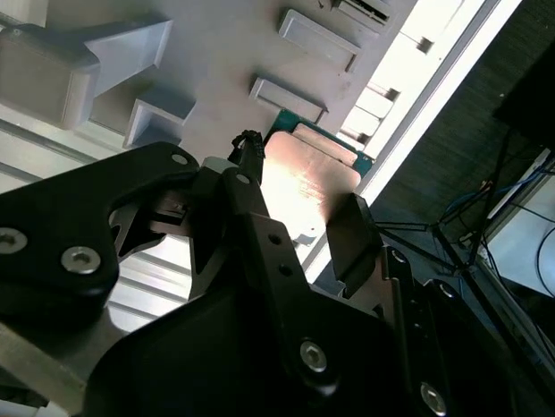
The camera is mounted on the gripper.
1. Am I right that the surface at (x=72, y=238) is closer to the camera than the surface at (x=361, y=93), or not?
yes
2. distance from camera to the surface at (x=231, y=349)?
6.7 centimetres
3. Find the depth of the surface at (x=135, y=281).
36.9 centimetres
4. Determine the additional camera distance of the surface at (x=500, y=289) over the surface at (x=364, y=246).
93.0 centimetres
